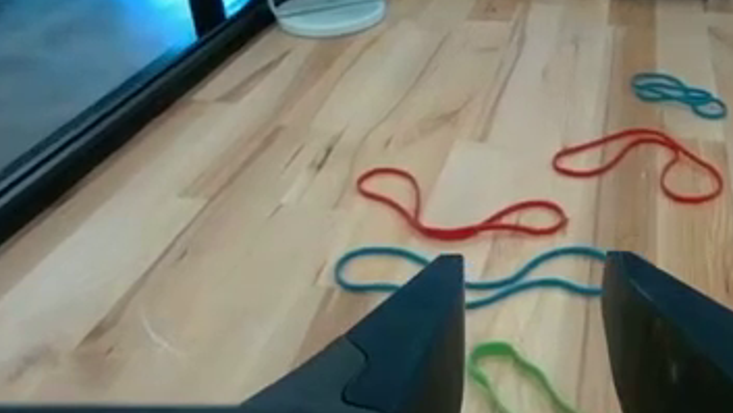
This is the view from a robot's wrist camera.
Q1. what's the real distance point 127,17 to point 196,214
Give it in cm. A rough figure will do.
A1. about 303 cm

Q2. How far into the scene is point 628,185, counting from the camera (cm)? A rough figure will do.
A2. about 39 cm

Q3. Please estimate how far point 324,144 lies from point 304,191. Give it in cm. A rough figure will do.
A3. about 6 cm

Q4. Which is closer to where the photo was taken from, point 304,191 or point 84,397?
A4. point 84,397

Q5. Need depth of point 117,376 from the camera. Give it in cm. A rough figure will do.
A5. about 32 cm

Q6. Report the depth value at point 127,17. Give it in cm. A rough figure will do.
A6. about 317 cm

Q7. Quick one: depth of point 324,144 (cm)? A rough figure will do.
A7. about 47 cm

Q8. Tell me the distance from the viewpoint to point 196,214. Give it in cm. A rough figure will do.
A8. about 42 cm

